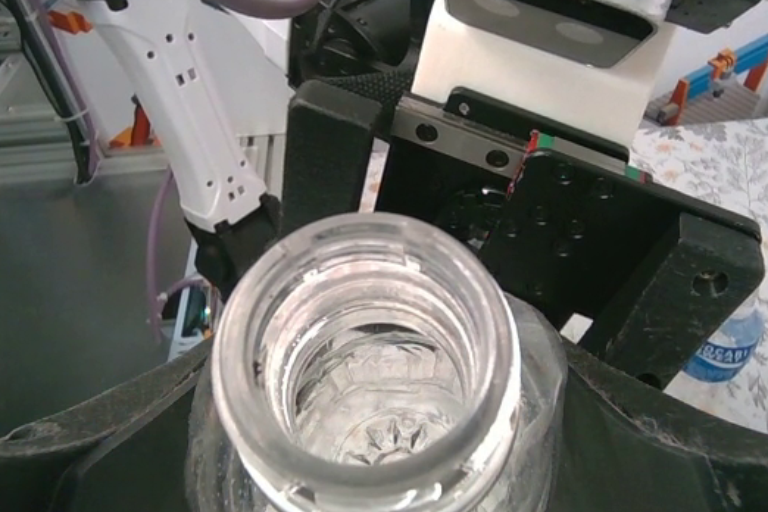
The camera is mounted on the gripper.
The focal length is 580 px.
Input: Are the gripper fingertips closer than 22 centimeters to the blue bottle?
Output: Nope.
